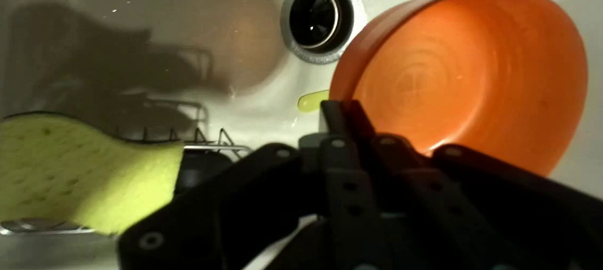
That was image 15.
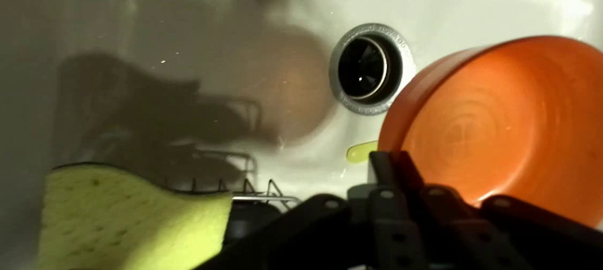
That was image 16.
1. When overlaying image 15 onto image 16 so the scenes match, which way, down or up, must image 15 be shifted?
down
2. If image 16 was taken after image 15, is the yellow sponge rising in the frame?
no
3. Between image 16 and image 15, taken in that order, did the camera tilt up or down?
down
